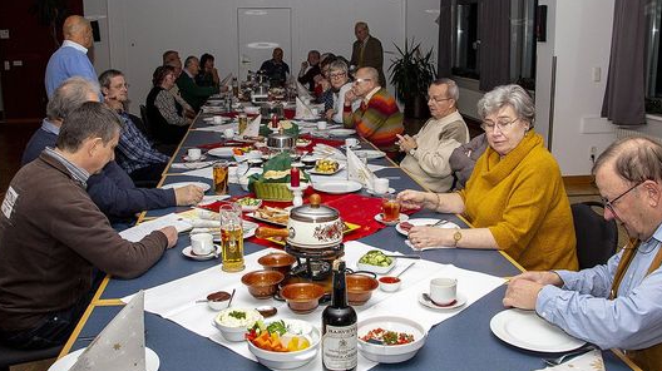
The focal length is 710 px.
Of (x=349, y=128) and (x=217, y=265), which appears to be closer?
(x=217, y=265)

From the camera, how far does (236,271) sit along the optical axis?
7.75 ft

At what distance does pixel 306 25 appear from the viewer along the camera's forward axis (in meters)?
13.0

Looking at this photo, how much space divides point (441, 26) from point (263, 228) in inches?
419

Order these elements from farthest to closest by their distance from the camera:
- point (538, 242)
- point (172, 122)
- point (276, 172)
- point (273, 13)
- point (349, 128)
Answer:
point (273, 13), point (172, 122), point (349, 128), point (276, 172), point (538, 242)

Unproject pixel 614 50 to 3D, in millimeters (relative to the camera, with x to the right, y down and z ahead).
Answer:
(2699, -1281, 6651)

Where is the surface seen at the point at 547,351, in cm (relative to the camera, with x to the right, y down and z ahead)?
(53, 41, 172)

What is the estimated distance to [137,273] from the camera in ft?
7.73

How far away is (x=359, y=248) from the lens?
2.59m

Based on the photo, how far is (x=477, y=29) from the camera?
11.9 m

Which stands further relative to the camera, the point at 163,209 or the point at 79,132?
the point at 163,209

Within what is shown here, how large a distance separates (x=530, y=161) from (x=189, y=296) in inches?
55.8

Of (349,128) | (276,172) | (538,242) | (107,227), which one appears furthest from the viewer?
(349,128)

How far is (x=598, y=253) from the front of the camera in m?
2.73

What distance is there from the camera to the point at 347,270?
224cm

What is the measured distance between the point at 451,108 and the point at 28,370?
9.06 ft

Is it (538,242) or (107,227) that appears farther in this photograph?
(538,242)

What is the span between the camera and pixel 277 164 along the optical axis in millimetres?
3428

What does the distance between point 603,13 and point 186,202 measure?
5154 millimetres

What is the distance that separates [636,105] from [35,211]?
5755 millimetres

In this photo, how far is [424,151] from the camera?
441cm

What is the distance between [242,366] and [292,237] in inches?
18.3

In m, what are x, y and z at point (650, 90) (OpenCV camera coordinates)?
(3.22, -0.95, 7.05)
